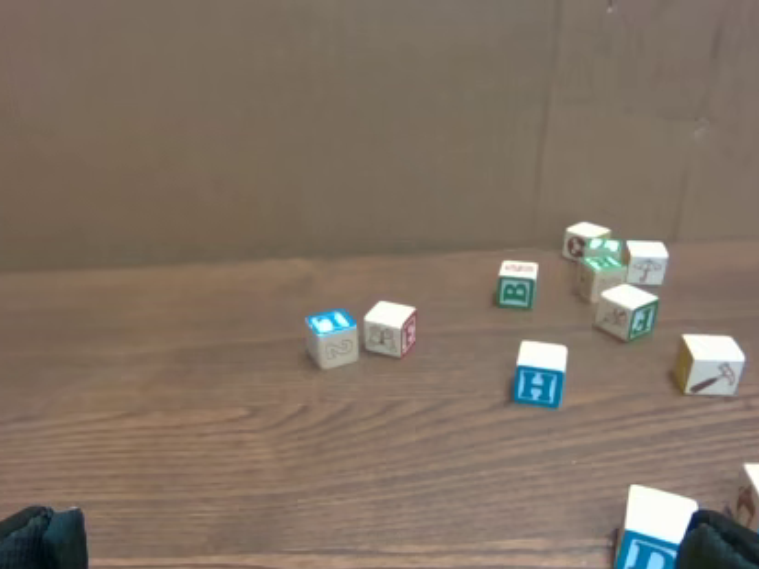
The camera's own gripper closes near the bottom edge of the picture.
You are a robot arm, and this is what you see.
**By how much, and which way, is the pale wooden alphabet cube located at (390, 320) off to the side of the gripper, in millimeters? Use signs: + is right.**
+23

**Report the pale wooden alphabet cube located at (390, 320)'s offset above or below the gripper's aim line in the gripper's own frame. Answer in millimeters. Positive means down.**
+114

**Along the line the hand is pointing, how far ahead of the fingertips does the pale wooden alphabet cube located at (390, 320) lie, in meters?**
0.328

